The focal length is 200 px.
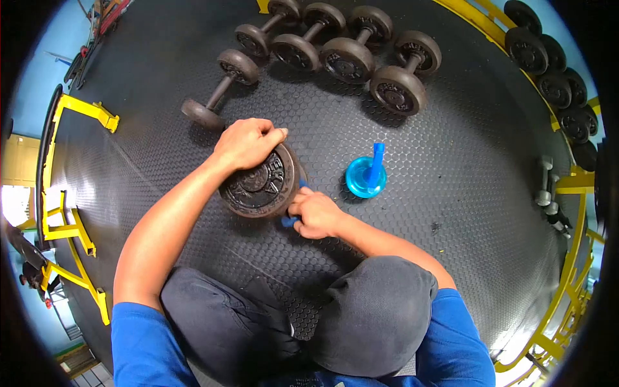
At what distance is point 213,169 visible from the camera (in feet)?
0.797

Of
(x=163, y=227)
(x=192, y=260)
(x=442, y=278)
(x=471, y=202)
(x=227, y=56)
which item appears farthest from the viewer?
(x=192, y=260)

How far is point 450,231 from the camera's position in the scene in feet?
1.541

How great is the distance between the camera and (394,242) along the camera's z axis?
0.332 metres

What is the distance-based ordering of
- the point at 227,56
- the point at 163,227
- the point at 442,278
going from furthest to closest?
the point at 227,56
the point at 442,278
the point at 163,227

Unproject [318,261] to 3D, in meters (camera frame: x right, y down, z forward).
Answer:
(0.028, 0.194, 0.504)

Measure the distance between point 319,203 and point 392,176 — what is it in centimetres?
24.0

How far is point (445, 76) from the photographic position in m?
0.485

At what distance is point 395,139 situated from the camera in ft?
1.630

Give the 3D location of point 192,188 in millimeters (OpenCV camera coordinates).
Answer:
(-145, 0, 221)

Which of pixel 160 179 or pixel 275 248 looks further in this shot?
pixel 160 179

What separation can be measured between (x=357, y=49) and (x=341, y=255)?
51.3 centimetres

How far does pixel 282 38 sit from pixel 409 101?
365 mm

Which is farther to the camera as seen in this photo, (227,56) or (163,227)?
(227,56)

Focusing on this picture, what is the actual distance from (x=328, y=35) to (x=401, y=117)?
34.7 centimetres

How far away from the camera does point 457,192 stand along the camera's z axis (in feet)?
1.533

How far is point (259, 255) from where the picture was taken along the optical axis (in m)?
0.523

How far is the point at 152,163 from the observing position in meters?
0.583

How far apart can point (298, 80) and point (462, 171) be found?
1.879ft

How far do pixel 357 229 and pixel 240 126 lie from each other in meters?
0.265

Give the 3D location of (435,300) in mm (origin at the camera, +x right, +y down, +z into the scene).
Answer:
(186, 164, 211)

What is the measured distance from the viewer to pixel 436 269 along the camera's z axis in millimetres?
275

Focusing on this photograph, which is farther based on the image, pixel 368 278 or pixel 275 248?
pixel 275 248
